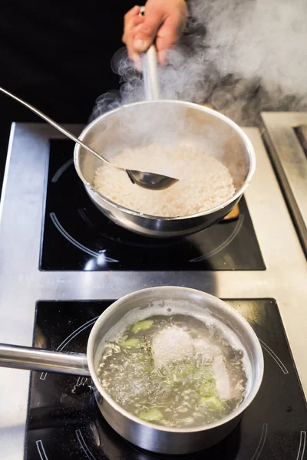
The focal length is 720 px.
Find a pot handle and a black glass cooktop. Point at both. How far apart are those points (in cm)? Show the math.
Pot handle: at (150, 70), depth ≈ 92.6 cm
Black glass cooktop: at (123, 245), depth ≈ 90.3 cm
Gap in the image plane ≈ 22.6 cm
Depth gap = 92.6 - 90.3 = 2.3 cm
Distance = sqrt(gap in the image plane^2 + depth gap^2) = sqrt(22.6^2 + 2.3^2) = 22.7 cm
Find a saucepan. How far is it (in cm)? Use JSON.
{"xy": [162, 131], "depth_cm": 98.2}
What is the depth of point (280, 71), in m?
1.13
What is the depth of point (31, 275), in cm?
86.0
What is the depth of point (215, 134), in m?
0.95
